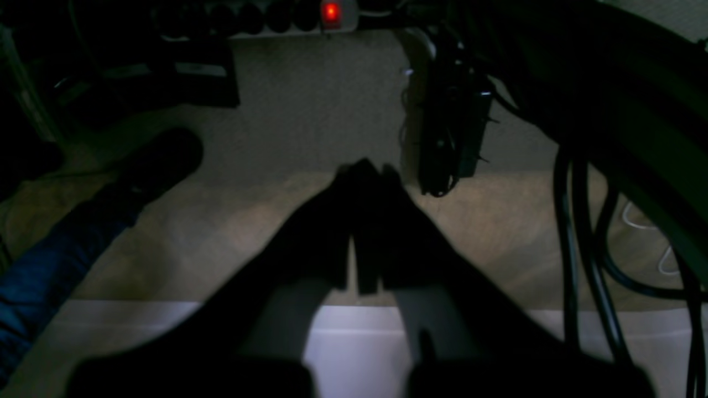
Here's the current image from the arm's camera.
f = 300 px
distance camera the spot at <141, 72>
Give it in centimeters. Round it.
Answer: 53 cm
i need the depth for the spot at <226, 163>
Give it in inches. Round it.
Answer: 29 in
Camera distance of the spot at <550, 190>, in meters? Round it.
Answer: 0.82 m
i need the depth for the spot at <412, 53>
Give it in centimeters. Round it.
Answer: 55 cm
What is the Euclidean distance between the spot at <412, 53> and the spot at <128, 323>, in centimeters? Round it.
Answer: 130 cm
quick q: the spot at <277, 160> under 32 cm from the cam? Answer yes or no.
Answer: no
